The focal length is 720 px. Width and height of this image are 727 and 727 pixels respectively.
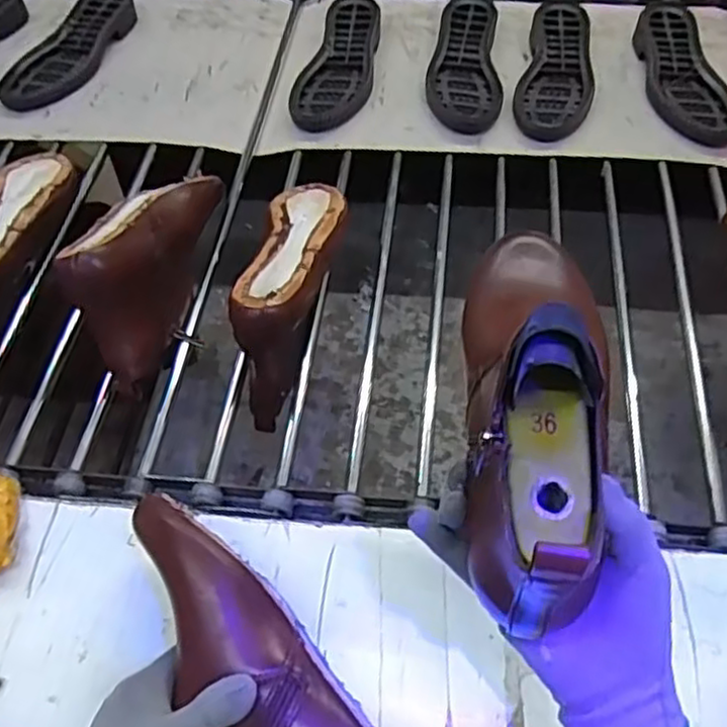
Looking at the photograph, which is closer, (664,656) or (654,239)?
(664,656)

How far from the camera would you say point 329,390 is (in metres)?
0.851

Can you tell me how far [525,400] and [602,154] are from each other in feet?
2.020

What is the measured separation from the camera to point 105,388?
0.648 metres

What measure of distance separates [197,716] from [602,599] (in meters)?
0.222

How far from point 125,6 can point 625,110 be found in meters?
0.687

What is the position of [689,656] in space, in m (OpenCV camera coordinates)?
(0.216, 0.194, 0.480)

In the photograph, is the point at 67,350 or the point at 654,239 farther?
the point at 654,239

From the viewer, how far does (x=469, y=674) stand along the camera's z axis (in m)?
0.471

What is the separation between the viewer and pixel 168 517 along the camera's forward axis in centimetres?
46.0

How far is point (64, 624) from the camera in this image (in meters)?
0.494

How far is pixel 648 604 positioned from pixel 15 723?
392 millimetres

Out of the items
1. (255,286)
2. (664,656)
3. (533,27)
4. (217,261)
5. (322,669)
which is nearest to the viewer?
(664,656)

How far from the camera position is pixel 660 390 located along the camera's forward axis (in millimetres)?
847

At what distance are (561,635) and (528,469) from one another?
0.392 ft

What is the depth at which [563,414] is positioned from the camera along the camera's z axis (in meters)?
0.310

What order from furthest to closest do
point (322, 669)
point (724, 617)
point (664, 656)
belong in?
point (724, 617), point (322, 669), point (664, 656)

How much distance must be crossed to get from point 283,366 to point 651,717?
1.342 ft

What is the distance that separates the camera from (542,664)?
369mm

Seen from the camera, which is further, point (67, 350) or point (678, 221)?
point (678, 221)

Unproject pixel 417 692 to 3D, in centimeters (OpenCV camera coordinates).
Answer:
(3.5, 21.2, 46.6)

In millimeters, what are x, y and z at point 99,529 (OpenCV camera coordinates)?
(-196, 123, 533)

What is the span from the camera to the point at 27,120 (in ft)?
2.913
